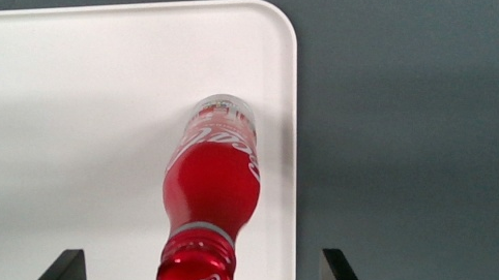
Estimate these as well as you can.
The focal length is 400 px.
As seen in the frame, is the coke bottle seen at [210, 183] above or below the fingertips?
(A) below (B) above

B

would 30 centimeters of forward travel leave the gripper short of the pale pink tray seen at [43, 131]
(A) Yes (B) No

B

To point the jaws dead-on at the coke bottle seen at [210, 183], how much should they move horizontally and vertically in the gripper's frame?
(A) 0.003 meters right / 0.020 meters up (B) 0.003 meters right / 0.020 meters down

A

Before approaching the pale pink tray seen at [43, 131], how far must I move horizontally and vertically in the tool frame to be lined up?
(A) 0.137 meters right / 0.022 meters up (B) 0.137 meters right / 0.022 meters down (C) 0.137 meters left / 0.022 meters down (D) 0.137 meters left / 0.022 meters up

D

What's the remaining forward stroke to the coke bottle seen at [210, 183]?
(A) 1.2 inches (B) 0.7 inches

A

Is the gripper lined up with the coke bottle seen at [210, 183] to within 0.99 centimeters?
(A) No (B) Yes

A

